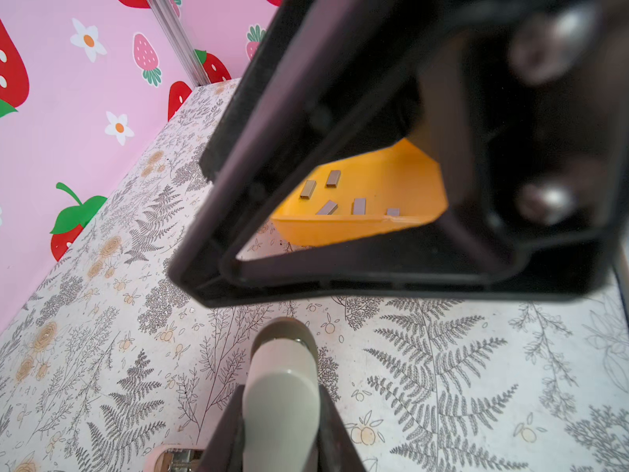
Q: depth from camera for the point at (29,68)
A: about 0.401 m
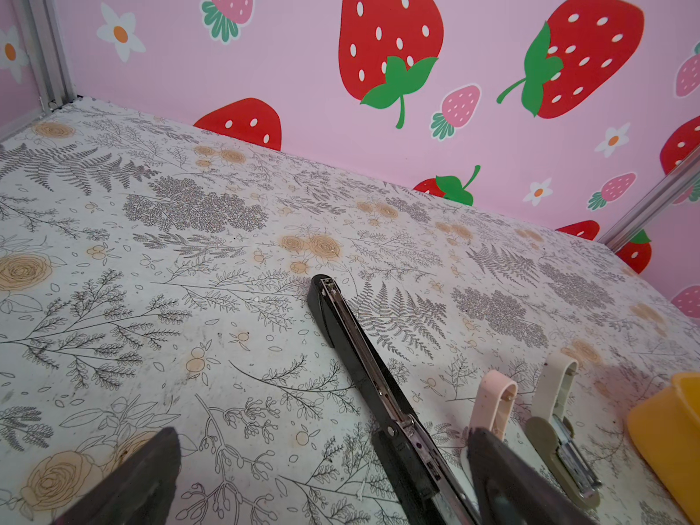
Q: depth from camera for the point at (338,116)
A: about 0.545 m
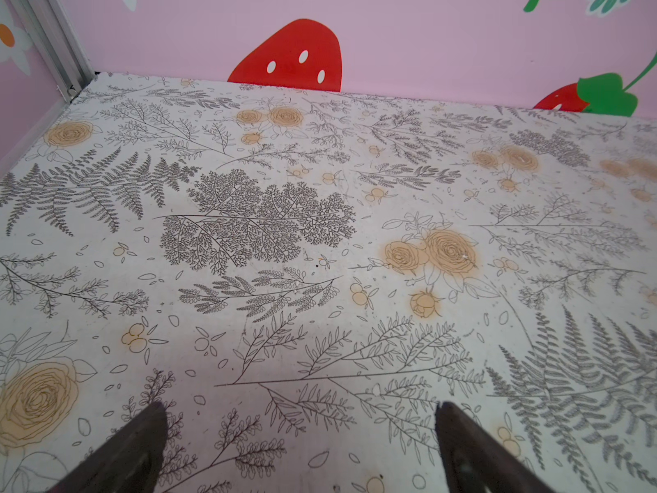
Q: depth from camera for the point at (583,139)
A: about 0.367 m
